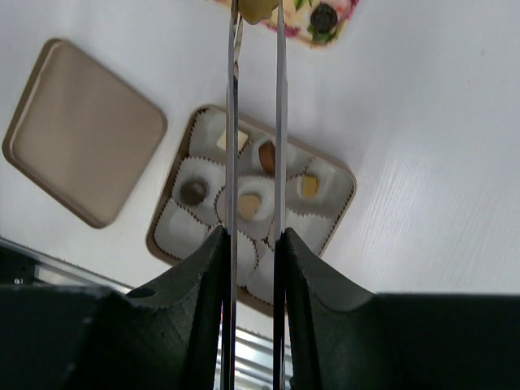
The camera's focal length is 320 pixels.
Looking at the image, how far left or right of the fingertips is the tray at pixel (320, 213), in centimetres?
Right: 6.6 centimetres
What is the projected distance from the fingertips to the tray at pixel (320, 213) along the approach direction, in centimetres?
12.4 centimetres
